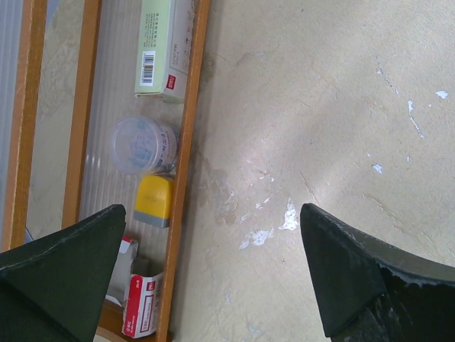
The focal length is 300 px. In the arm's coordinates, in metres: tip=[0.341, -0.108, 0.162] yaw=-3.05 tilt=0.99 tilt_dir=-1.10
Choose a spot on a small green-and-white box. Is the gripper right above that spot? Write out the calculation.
Small green-and-white box: at (169, 4)
Spot straight below the gripper: (294, 195)
Gap right in the image ≈ -0.093 m
Gap up in the image ≈ 0.173 m
Image right, in the arm's axes = (cos(yaw), sin(yaw)) = (cos(-3.05), sin(-3.05)) = (-0.996, -0.091)
Image up, in the arm's axes = (-sin(yaw), cos(yaw)) = (0.091, -0.996)
Move = gap right × image right + gap up × image up = -0.093 × (-0.996, -0.091) + 0.173 × (0.091, -0.996) = (0.108, -0.164) m
New position = tip + move = (0.341, -0.108) + (0.108, -0.164) = (0.449, -0.272) m
Length of the move = √(0.108² + (-0.164)²) = 0.196 m
Lined up (within 0.02 m)? 0.196 ≥ 0.02, so no
